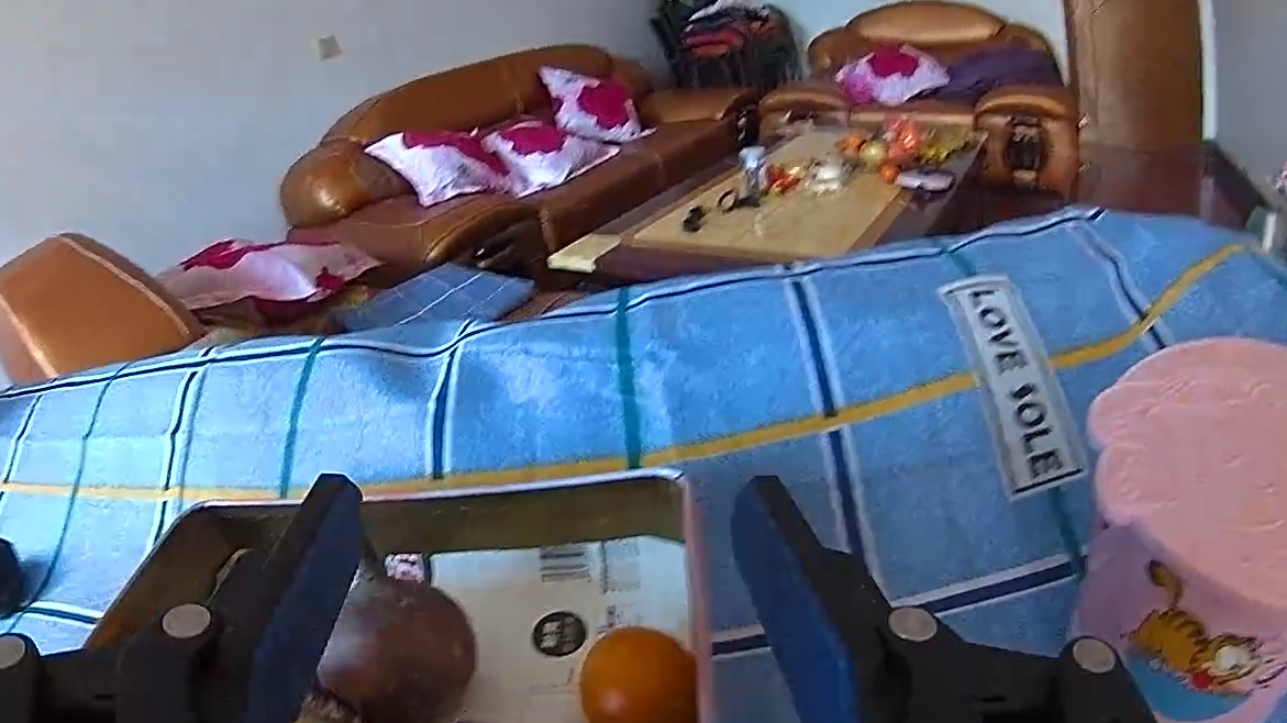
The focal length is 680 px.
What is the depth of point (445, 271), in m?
1.62
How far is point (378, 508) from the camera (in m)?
0.23
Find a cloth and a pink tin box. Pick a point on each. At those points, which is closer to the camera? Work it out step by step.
Cloth: at (447, 292), depth ~ 149.0 cm
Pink tin box: at (545, 566), depth ~ 23.3 cm
Comparison: 23.3 < 149.0
Answer: pink tin box
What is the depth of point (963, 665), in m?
0.07
